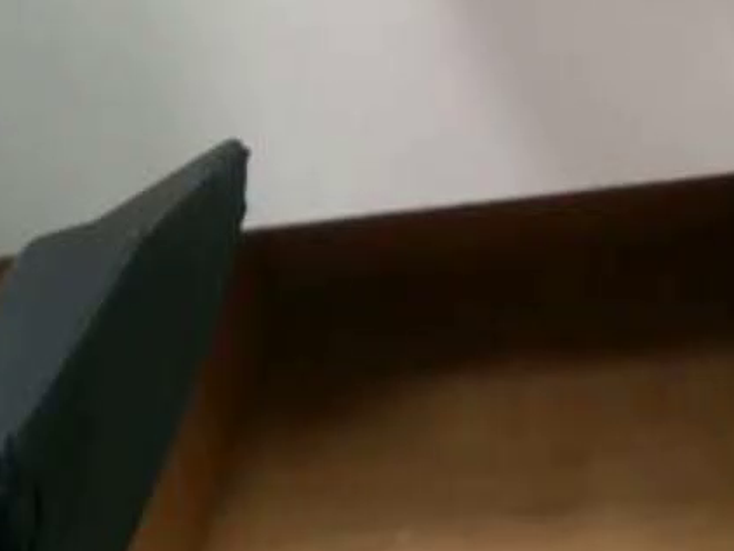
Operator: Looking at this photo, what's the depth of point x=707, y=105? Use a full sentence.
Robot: In this image, the depth of point x=707, y=105 is roughly 26.9 cm.
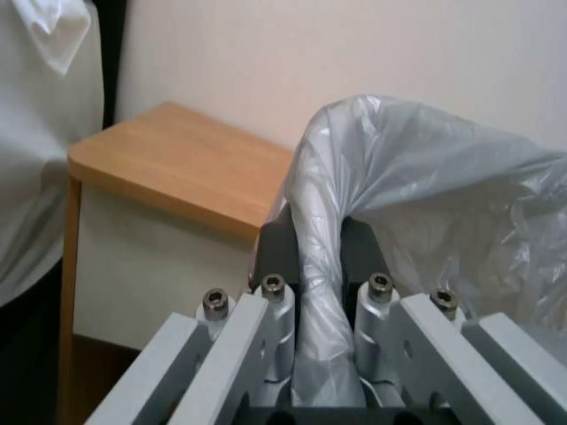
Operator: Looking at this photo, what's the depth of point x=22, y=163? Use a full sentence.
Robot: In this image, the depth of point x=22, y=163 is roughly 29.5 cm.
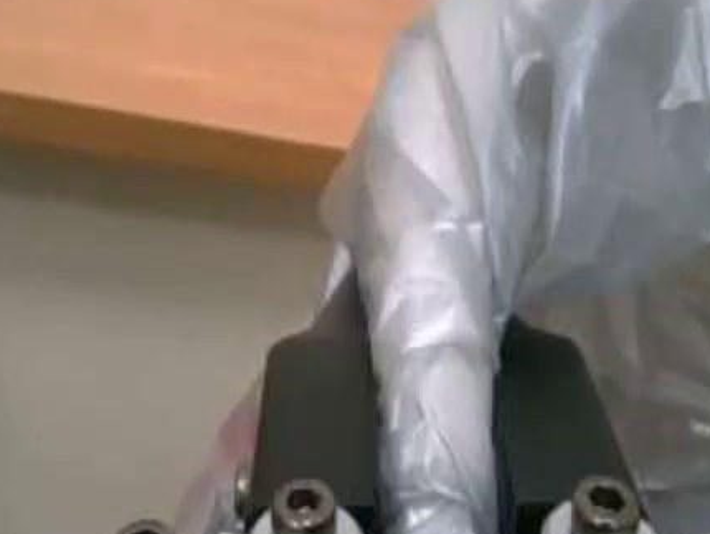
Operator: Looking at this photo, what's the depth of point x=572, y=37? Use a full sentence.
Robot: In this image, the depth of point x=572, y=37 is roughly 12.6 cm.
